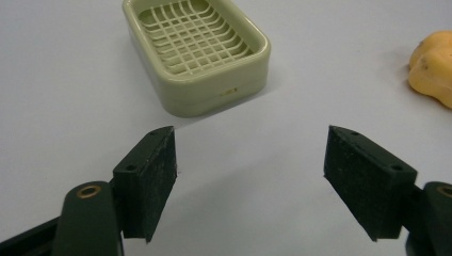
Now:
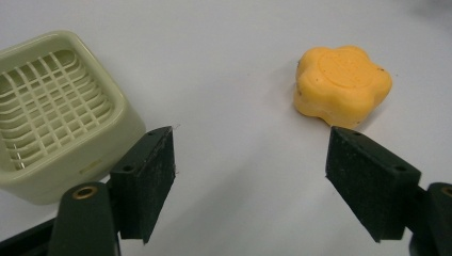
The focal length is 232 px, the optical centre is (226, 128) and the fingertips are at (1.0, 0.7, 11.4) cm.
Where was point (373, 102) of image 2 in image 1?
out of view
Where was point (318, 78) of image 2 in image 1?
[451, 54]
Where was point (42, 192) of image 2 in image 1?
[185, 103]
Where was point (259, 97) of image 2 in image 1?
[371, 71]
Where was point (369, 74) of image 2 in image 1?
out of view
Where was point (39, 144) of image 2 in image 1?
[185, 66]
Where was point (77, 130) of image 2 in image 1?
[216, 61]
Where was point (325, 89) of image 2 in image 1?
out of view
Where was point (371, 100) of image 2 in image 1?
out of view
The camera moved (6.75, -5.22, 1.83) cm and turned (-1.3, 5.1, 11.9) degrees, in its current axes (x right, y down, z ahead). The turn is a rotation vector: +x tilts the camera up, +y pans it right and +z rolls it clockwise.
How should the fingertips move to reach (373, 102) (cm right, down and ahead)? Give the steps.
Match in image 1: out of view, so can't triangulate
Estimated depth ≈ 15.6 cm
Right of the camera = (x − centre x) × depth ÷ focal length = (373 − 226) × 15.6 ÷ 232 = 9.9 cm
Down from the camera = (y − centre y) × depth ÷ focal length = (102 − 128) × 15.6 ÷ 232 = -1.7 cm
Offset = (right, down, depth) − fingertips = (9.9, -1.7, 15.6) − (1.0, 0.7, 11.4) = (8.9, -2.4, 4.2) cm
If I closed now, would that point be between the fingertips? no
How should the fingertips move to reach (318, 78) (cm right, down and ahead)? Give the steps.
Match in image 1: (451, 54)
Lens distortion: small
Without the rotation = (451, 54) rotated by (1.3, -5.1, -11.9) degrees = (397, 14)
Disparity in x = 397 − 318 = 79 px
Pixels from centre = 397 − 226 = 171 px
Depth = (focal length × move right − pixels from centre × move ahead) ÷ disparity = (232 × 6.75 − 171 × 1.83) ÷ 79 = (1566 − 312.93) ÷ 79 = 1253.07 ÷ 79 = 15.9 cm
Right of the camera = (x − centre x) × depth ÷ focal length = (318 − 226) × 15.9 ÷ 232 = 6.3 cm
Down from the camera = (y − centre y) × depth ÷ focal length = (78 − 128) × 15.9 ÷ 232 = -3.4 cm
Offset = (right, down, depth) − fingertips = (6.3, -3.4, 15.9) − (1.0, 0.7, 11.4) = (5.3, -4.1, 4.5) cm
If I closed now, would that point be between the fingertips? no
